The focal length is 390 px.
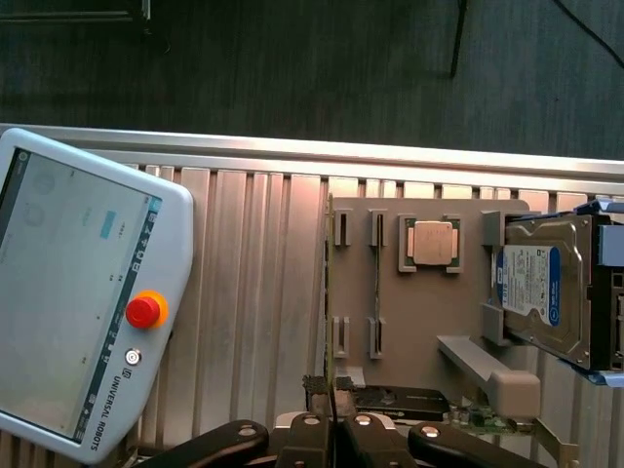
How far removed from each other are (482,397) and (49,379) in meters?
0.438

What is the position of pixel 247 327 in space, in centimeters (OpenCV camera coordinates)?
(-6.8, 9.4, 41.0)

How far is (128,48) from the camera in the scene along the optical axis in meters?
1.261

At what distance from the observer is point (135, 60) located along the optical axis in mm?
1257

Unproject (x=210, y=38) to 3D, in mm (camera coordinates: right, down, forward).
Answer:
(-332, -658, 1252)

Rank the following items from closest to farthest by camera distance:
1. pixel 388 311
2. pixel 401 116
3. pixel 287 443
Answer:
pixel 287 443
pixel 388 311
pixel 401 116

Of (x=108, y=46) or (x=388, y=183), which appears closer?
(x=388, y=183)

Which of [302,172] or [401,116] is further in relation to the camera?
[401,116]

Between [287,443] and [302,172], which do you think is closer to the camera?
[287,443]

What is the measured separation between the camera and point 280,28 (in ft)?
4.092

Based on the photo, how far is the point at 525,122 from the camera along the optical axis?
48.21 inches

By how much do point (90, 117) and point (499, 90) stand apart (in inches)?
52.68

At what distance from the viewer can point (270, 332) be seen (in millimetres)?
408

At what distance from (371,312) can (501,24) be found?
1272 millimetres

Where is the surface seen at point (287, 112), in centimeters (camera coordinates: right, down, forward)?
(-7.7, -40.6, 123.7)

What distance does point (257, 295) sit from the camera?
0.410 metres

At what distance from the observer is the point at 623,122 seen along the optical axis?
121.6cm

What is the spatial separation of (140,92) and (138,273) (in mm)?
1087

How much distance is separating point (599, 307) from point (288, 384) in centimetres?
28.7

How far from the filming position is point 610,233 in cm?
23.8

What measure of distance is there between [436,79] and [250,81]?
603 millimetres

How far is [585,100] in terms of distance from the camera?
1222mm

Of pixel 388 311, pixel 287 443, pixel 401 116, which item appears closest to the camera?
pixel 287 443
